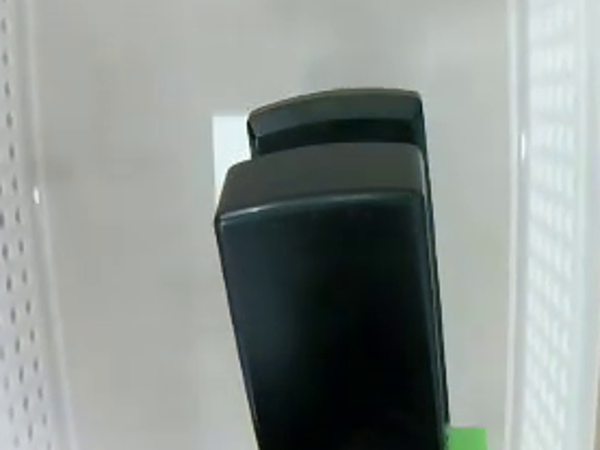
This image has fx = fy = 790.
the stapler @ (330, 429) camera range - 11 cm
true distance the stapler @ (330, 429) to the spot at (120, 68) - 21 cm
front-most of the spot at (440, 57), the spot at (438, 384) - the spot at (438, 384)
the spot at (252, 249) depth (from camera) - 10 cm
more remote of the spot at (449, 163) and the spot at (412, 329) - the spot at (449, 163)
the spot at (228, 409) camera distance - 30 cm
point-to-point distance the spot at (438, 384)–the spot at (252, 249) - 3 cm
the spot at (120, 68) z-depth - 29 cm
